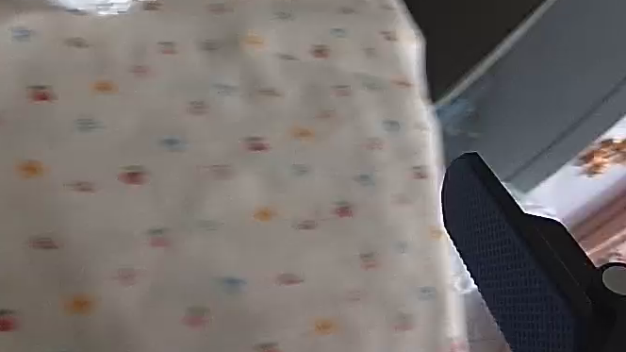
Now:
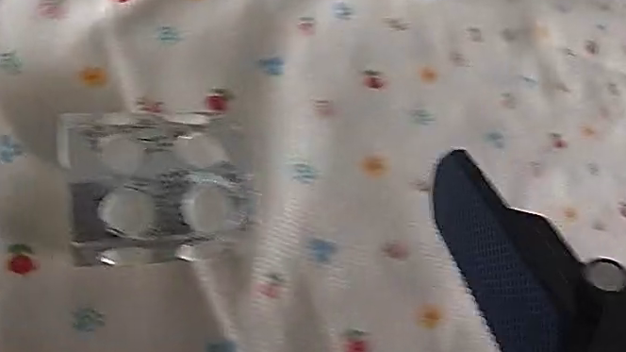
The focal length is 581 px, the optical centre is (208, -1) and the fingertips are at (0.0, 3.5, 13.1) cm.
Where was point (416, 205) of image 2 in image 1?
[70, 203]
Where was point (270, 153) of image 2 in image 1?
out of view
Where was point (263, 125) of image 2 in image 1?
out of view
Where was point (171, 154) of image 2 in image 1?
out of view
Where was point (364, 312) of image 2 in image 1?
[11, 295]
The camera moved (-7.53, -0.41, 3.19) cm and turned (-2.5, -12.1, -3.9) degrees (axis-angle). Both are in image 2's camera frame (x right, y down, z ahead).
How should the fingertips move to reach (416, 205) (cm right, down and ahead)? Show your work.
Same point in image 1: (70, 203)
Lens distortion: too large to triangulate
Depth by eye ~ 16.4 cm
Right of the camera ~ 6.4 cm
Down from the camera ~ 6.4 cm
From the fingertips = (right, down, depth) - fingertips = (6.4, 6.4, 16.4) - (0.0, 3.5, 13.1) = (6.4, 2.9, 3.3) cm
Would closing now pinch that exact spot? no
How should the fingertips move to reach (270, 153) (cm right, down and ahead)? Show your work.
Same point in image 1: out of view, so can't triangulate
Depth by eye ~ 16.2 cm
Right of the camera = (x - centre x) * depth / focal length = (270 - 208) * 16.2 / 581 = 1.7 cm
Down from the camera = (y - centre y) * depth / focal length = (153 - (-1)) * 16.2 / 581 = 4.3 cm
From the fingertips = (right, down, depth) - fingertips = (1.7, 4.3, 16.2) - (0.0, 3.5, 13.1) = (1.7, 0.8, 3.1) cm
Would closing now pinch that exact spot? no
